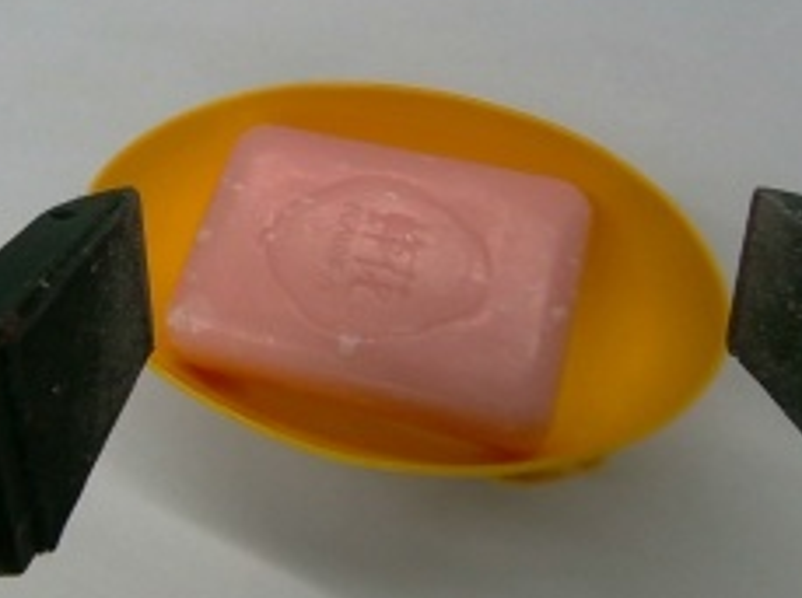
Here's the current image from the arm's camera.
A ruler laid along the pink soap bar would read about three inches.
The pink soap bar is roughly two inches across.
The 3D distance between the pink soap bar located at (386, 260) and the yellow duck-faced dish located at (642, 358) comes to two inches.
